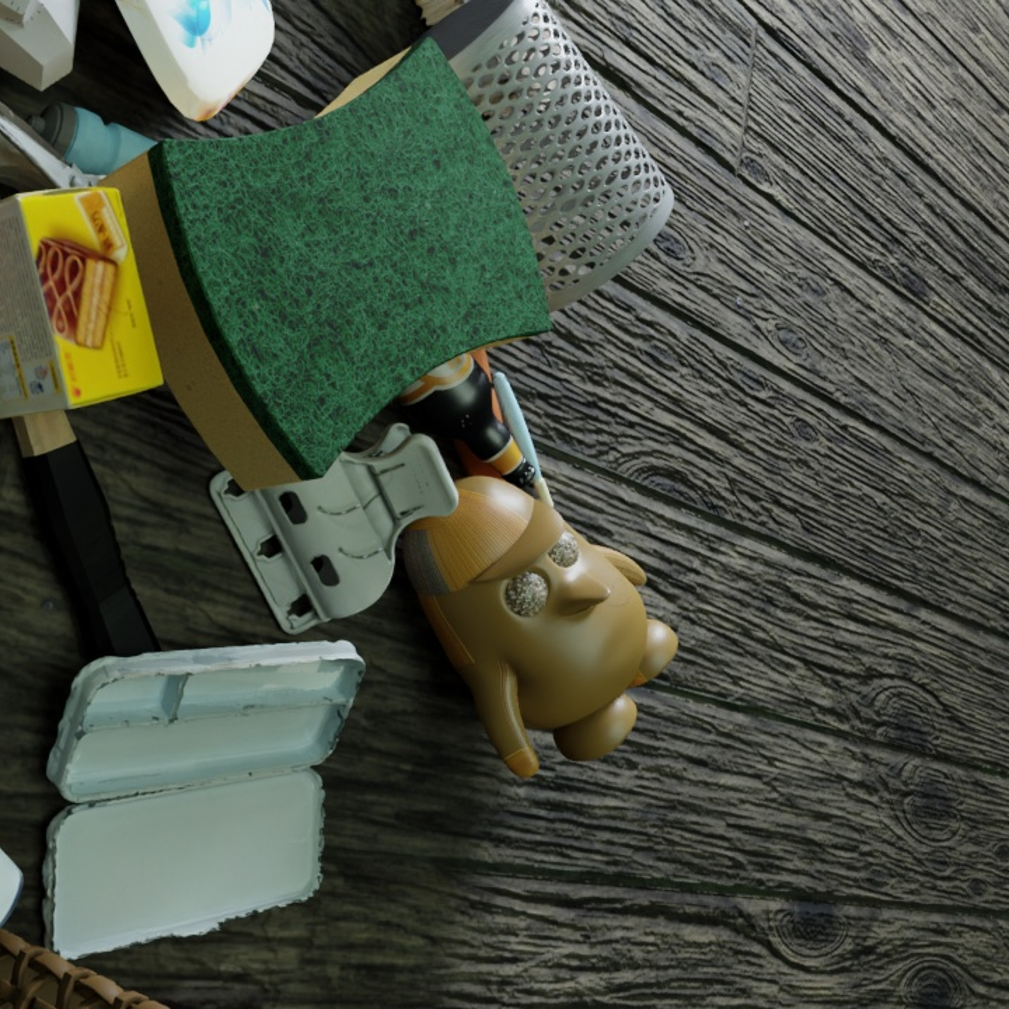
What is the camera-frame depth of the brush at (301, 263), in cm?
76.8
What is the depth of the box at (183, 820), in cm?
78.5
